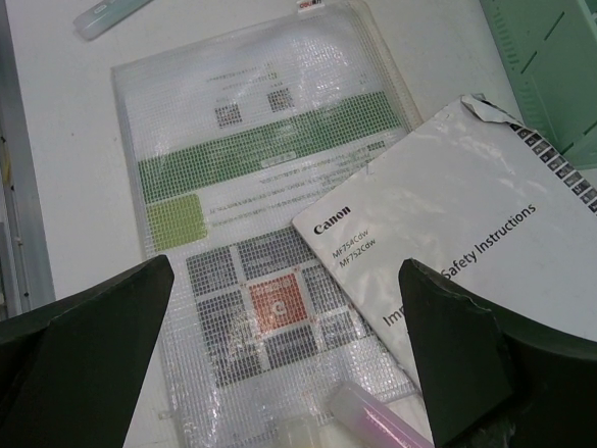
How much more distant than pixel <185, 437> is pixel <417, 126>? Measure in cm. I'd say 6.8 cm.
When you look at this photo, can you tell me which of the two, pixel <288, 298> or pixel <7, 176>, is positioned farther away from the camera that took it? Pixel <7, 176> is deeper.
How far off is pixel <135, 421> from whoever took this picture? Measure in cm. That's 25.4 cm.
From this vantage point, how far off is pixel <102, 112>? Measure in cm. Maybe 34.1 cm.
Pixel <456, 68> — depth? Measure in cm. 34.0 cm.
Pixel <135, 421> from pixel <7, 176>, distance? Measure in cm. My estimate is 22.8 cm.
